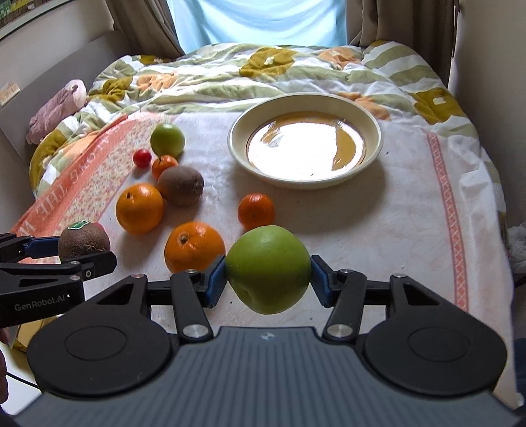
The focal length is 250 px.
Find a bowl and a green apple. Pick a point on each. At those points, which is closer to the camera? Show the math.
Bowl: at (305, 184), depth ≈ 24.0 cm
Green apple: at (268, 269), depth ≈ 11.4 cm
Compare the depths: 11.4 < 24.0
Closer: green apple
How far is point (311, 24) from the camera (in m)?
1.183
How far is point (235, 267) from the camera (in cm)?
12.0
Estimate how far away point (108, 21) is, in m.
1.124
